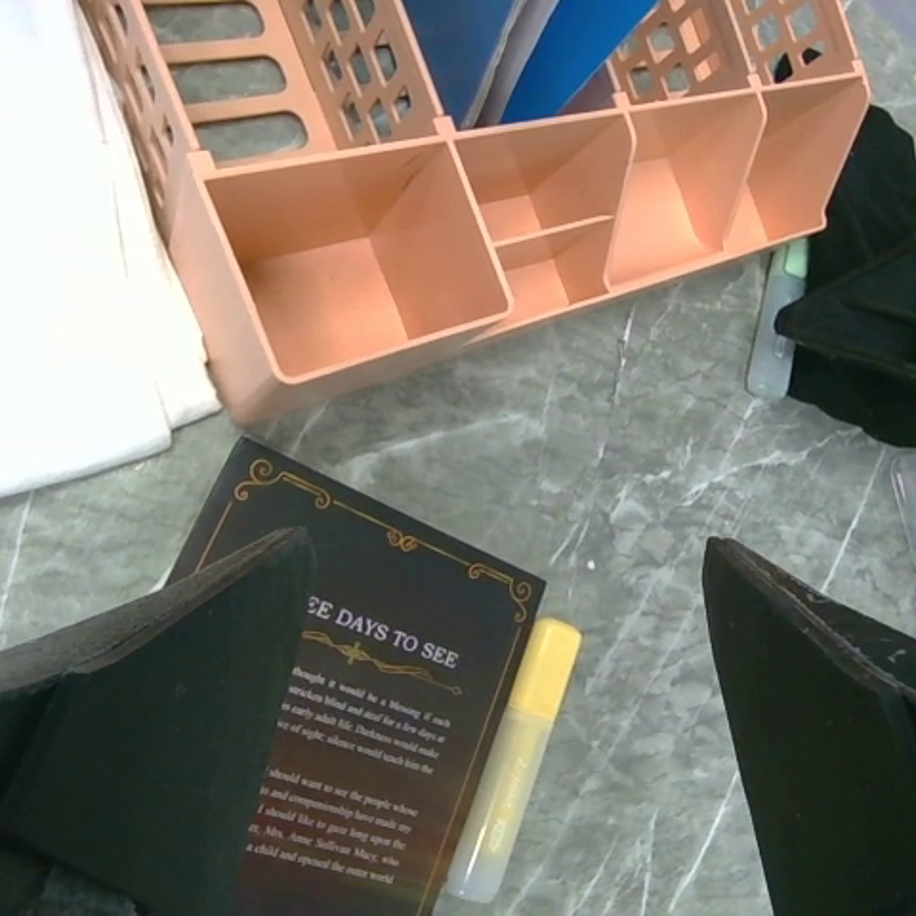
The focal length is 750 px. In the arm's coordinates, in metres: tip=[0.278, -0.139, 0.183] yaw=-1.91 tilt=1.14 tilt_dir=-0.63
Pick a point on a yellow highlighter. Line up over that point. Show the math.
Yellow highlighter: pixel (489, 834)
Spot straight below the gripper: (289, 567)
Error right in the image ≈ 0.084 m
Error up in the image ≈ -0.107 m
Image right, in the arm's axes = (cos(yaw), sin(yaw)) = (cos(-1.91), sin(-1.91)) = (-0.333, -0.943)
Image up, in the arm's axes = (-sin(yaw), cos(yaw)) = (0.943, -0.333)
Move = error right · image right + error up · image up = 0.084 · (-0.333, -0.943) + (-0.107) · (0.943, -0.333) = (-0.129, -0.044) m
Target = tip + move = (0.278, -0.139) + (-0.129, -0.044) = (0.149, -0.183) m
Distance to move = √((-0.129)² + (-0.044)²) = 0.136 m
Lined up before moving (within 0.02 m)? 0.136 ≥ 0.02, so no
